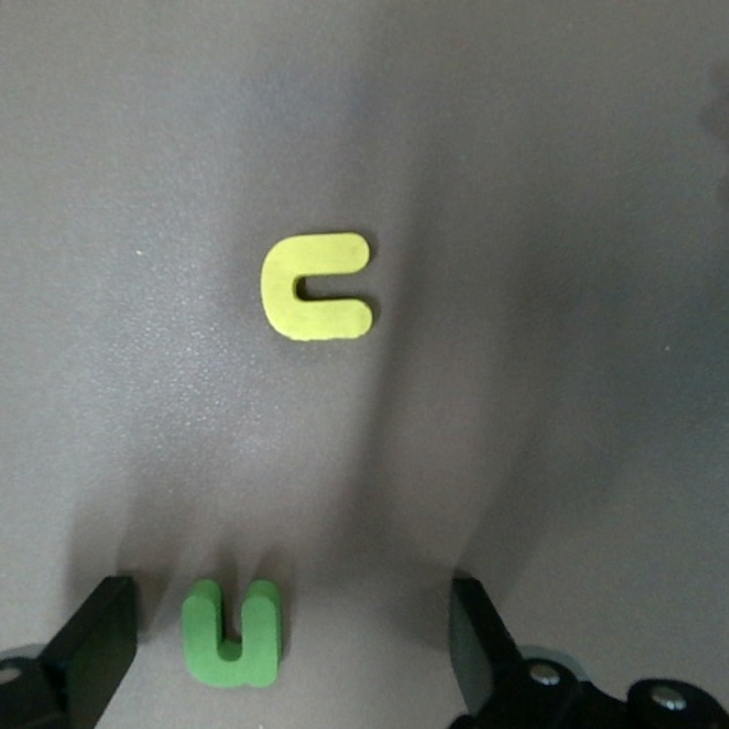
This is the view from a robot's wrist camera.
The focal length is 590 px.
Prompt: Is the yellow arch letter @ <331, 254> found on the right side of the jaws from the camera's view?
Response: yes

